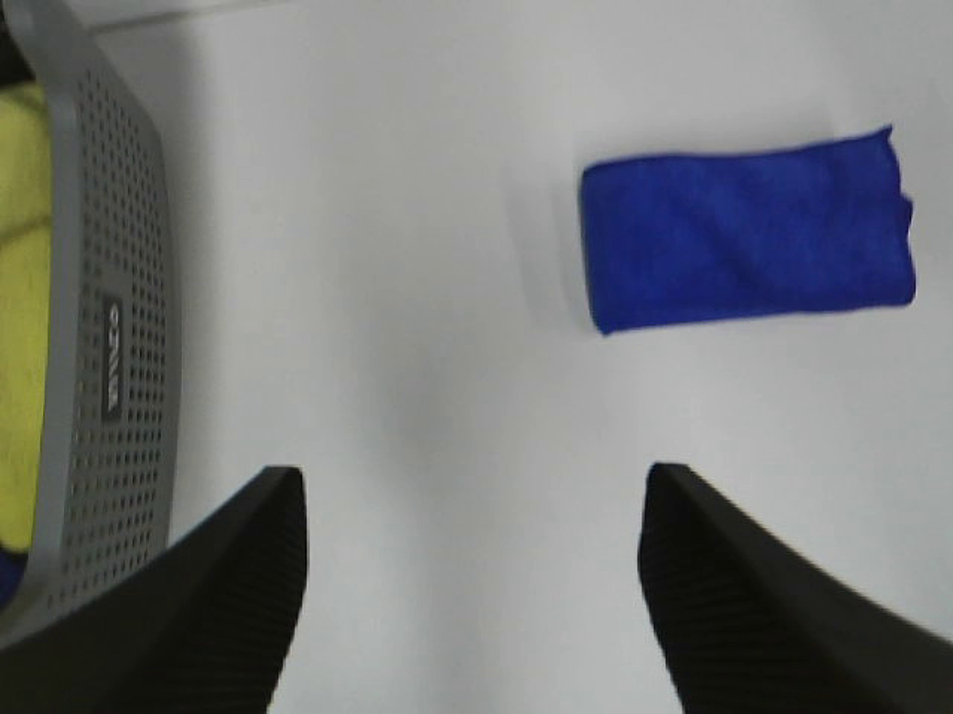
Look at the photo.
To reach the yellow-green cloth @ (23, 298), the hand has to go left.
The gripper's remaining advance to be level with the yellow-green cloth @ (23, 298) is 19.1 cm.
